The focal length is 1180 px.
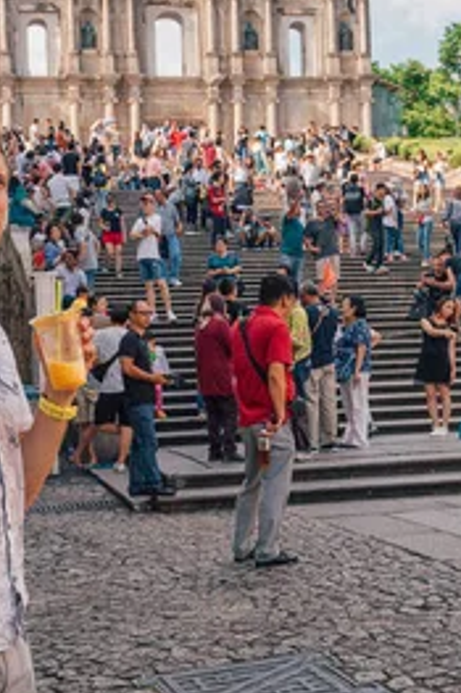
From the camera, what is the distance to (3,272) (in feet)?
48.4

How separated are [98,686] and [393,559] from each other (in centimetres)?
326

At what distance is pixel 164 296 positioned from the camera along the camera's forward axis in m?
18.0

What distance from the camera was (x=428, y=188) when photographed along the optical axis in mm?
32333

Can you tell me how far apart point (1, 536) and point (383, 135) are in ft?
222

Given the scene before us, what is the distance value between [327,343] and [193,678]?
7457 mm

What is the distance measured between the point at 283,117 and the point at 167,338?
46.7m

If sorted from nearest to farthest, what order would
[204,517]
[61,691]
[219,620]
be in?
[61,691] < [219,620] < [204,517]

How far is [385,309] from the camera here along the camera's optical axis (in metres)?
20.2

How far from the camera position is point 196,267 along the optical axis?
23.4 meters

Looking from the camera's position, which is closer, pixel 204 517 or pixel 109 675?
pixel 109 675

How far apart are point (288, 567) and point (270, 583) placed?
52 centimetres

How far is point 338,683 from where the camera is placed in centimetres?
537

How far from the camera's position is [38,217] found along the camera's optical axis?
866 inches

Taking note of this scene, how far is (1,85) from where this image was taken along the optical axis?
58691mm

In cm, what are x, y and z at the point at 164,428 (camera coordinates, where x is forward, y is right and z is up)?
(1404, -79, -98)

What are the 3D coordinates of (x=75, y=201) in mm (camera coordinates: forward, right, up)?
(24569, -3208, 2962)

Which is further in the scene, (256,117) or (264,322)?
(256,117)

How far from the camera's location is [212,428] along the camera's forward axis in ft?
40.4

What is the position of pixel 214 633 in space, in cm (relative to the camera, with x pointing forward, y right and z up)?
(629, -8, -155)

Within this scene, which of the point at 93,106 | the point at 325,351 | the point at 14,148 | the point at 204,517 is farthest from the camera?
the point at 93,106

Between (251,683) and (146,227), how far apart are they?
13.2 meters

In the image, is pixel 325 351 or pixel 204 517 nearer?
pixel 204 517
